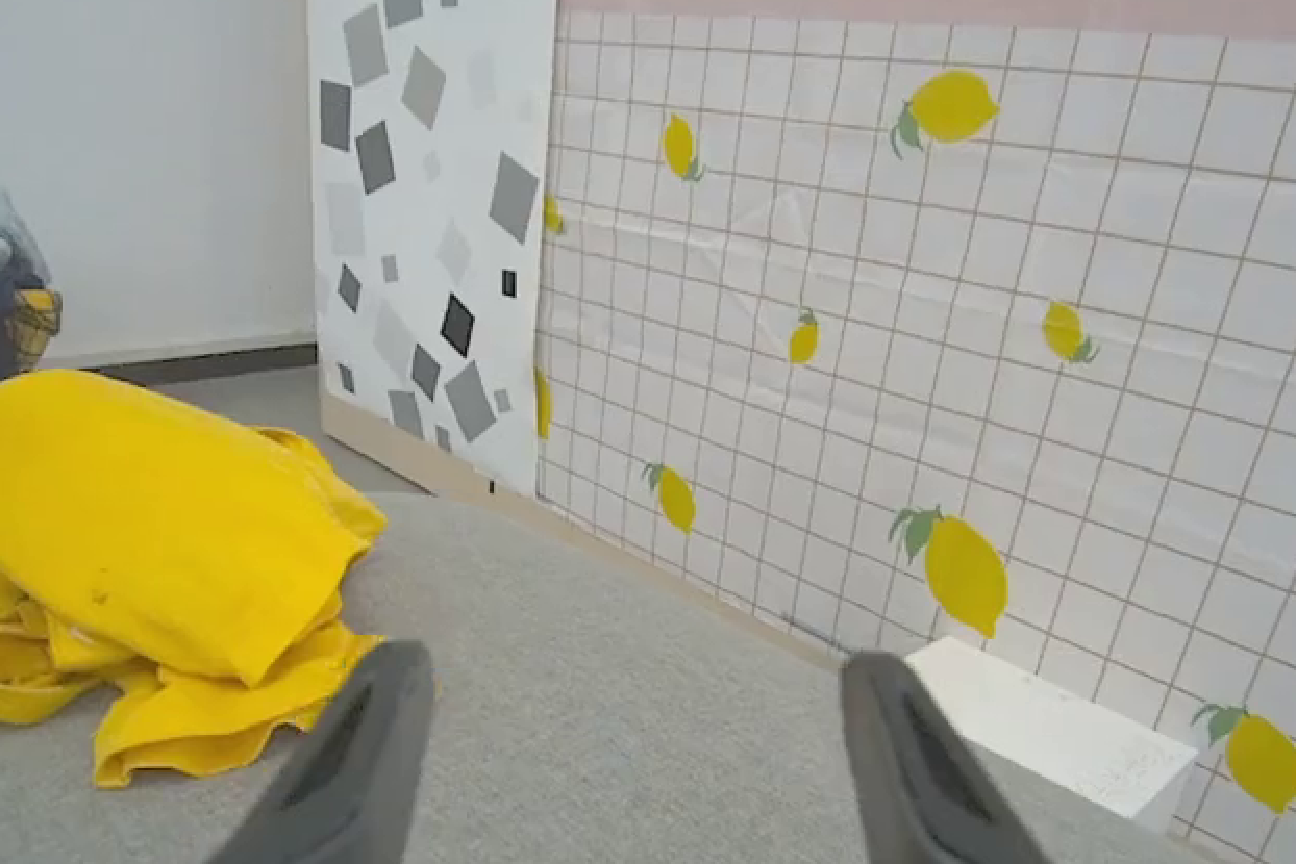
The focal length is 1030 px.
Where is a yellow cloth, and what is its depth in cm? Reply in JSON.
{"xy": [128, 536], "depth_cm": 31.9}
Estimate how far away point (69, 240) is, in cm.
165.8
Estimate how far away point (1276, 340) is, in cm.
65.6
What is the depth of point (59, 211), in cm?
163.5
